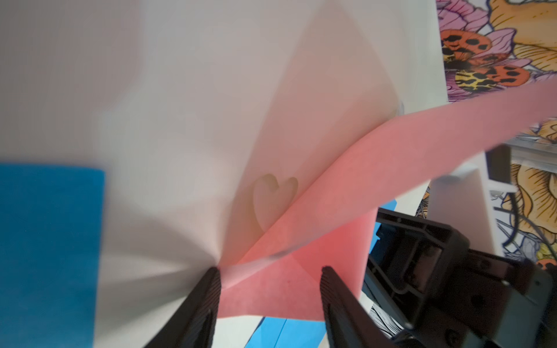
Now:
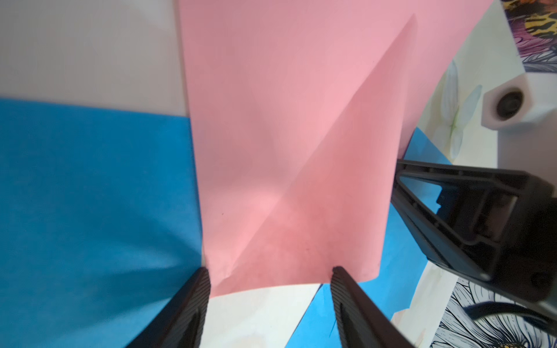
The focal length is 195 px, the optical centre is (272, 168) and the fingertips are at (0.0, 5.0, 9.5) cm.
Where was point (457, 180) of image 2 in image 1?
[395, 226]
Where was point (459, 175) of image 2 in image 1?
[397, 222]
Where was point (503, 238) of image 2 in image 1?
[427, 289]
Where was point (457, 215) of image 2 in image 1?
[391, 261]
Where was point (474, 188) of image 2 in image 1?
[408, 234]
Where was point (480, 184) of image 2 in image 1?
[413, 233]
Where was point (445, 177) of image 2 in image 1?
[385, 222]
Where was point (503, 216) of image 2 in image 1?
[429, 267]
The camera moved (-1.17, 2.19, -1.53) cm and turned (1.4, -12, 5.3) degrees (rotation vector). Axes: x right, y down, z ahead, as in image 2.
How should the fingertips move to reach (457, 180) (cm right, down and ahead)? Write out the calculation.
Same point in image 1: (395, 226)
Lens distortion: small, but non-square pixels can throw off triangulation
Depth ~ 13.2 cm
Right of the camera = (x - centre x) * depth / focal length = (457 - 272) * 13.2 / 195 = 12.5 cm
Down from the camera = (y - centre y) * depth / focal length = (180 - 168) * 13.2 / 195 = 0.8 cm
Offset = (right, down, depth) - fingertips = (12.5, 0.8, 13.2) - (0.0, 5.0, 9.5) = (12.5, -4.2, 3.7) cm
If I closed now, would that point be between the fingertips? no
